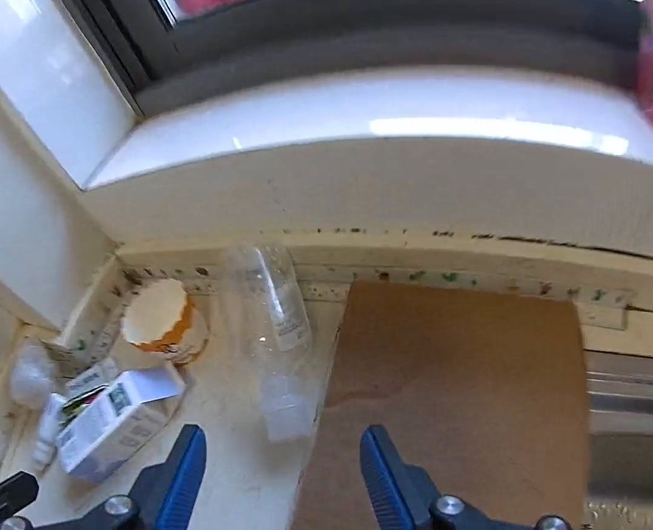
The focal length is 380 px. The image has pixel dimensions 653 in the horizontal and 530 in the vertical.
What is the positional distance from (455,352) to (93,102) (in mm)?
368

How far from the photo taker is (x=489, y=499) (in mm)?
153

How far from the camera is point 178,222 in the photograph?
285 millimetres

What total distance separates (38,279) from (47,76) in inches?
7.26

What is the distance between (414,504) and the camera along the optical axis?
0.237ft

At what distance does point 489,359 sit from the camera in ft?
0.68

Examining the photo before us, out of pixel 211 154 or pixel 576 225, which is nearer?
pixel 576 225

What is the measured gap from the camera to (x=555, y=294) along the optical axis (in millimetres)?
224

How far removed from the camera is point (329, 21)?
0.27 metres

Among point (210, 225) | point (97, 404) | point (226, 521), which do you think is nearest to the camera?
point (226, 521)

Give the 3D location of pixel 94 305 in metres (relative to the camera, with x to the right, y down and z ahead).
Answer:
(-0.213, 0.030, 0.295)

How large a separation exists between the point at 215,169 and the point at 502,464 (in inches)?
9.89

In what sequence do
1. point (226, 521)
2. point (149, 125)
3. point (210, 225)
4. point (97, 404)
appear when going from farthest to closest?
point (149, 125) → point (210, 225) → point (97, 404) → point (226, 521)

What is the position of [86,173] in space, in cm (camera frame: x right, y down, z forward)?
(-21.1, -9.4, 28.3)

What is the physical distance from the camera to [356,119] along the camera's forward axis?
0.714 feet

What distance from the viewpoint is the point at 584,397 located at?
174 mm

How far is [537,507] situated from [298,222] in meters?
0.23

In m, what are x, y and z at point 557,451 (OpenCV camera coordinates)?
(0.133, 0.094, 0.160)

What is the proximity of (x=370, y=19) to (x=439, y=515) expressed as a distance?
325 mm

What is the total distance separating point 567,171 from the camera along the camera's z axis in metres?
0.18

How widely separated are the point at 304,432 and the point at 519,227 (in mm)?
185

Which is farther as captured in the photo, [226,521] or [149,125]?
[149,125]
